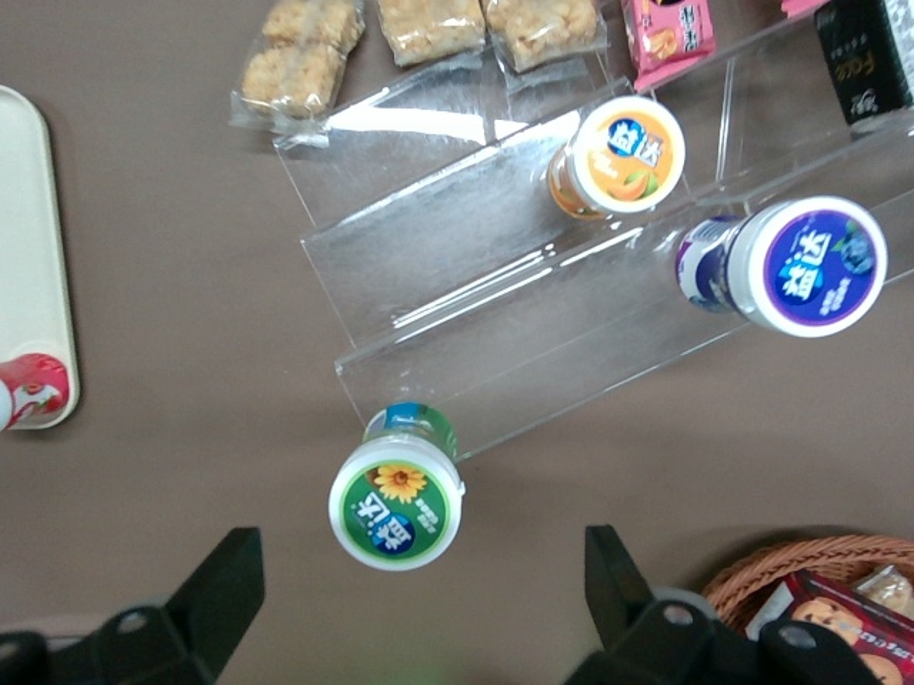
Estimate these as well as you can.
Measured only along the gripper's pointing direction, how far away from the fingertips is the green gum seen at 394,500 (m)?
0.066 meters
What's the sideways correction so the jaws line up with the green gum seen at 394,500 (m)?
0.018 meters left
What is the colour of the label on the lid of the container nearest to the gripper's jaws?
The label on that lid is mainly green.
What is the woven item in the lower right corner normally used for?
Holding or storing small items
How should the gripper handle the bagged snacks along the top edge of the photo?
They should be gripped gently, as the contents look crumbly and could break under pressure.
